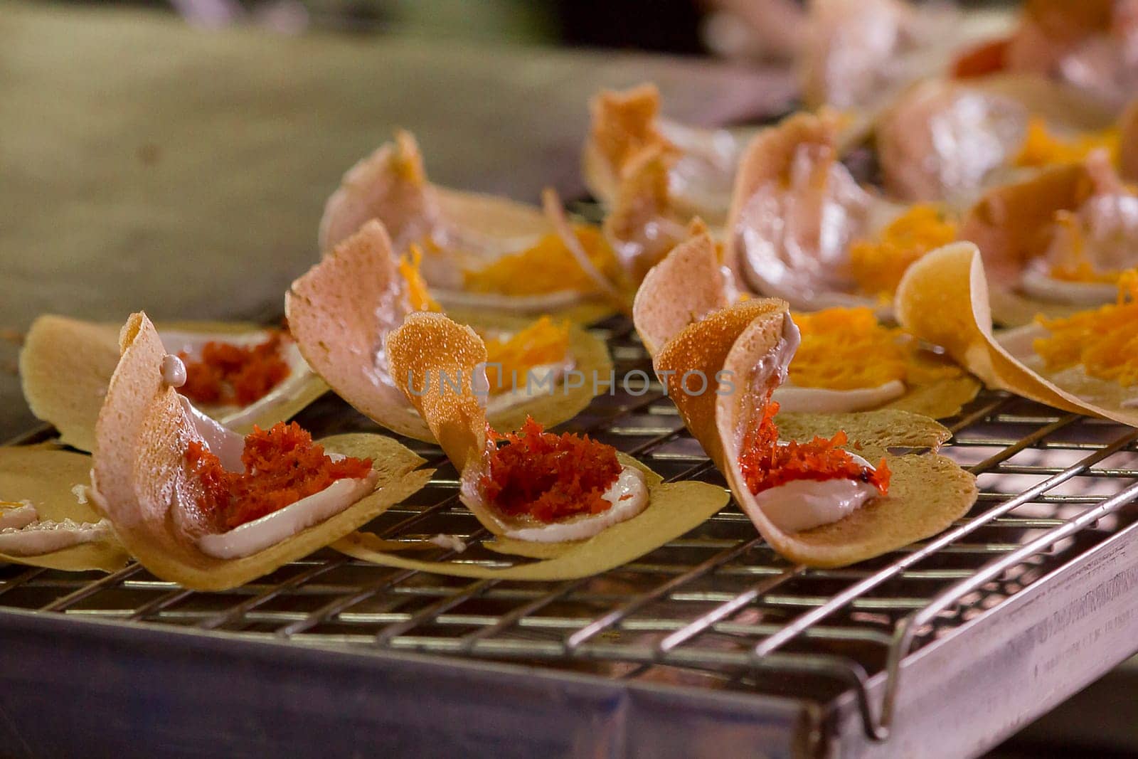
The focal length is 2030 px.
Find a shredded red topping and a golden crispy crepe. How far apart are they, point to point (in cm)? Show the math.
Shredded red topping: at (267, 474), depth ≈ 38.4 cm
Golden crispy crepe: at (468, 457), depth ≈ 38.5 cm
Offset across the image ≈ 3.8 cm
Depth offset = 38.5 - 38.4 = 0.1 cm
Total distance = √(offset across the image² + depth offset²) = √(3.8² + 0.1²) = 3.8 cm
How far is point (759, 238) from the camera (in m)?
0.492
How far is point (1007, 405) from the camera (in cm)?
43.3
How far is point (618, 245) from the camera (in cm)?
49.5
